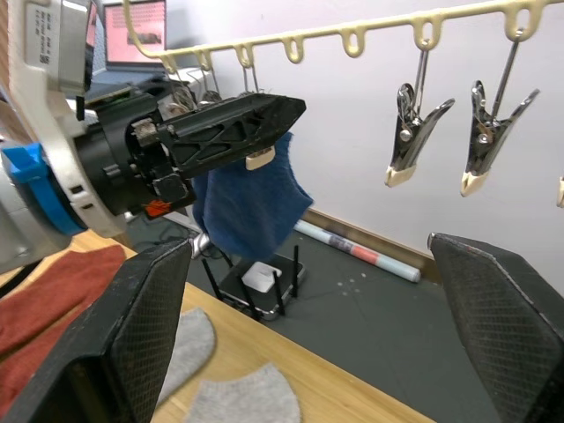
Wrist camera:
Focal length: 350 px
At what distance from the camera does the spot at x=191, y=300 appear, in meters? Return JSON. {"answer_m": 0.367}
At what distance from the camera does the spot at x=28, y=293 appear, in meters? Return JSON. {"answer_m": 0.399}
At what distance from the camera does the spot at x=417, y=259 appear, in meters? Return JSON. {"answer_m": 1.086}
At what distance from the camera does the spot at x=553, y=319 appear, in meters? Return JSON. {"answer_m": 0.060}
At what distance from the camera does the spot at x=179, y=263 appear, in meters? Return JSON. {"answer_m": 0.092}
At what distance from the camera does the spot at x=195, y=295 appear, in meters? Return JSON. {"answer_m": 0.371}
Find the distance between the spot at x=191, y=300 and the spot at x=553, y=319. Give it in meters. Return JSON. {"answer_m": 0.349}
